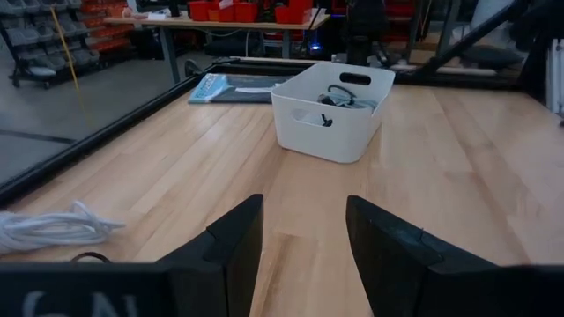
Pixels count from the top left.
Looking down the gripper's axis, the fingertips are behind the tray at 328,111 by 0.259 m.
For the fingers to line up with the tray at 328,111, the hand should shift 0.044 m to the right.
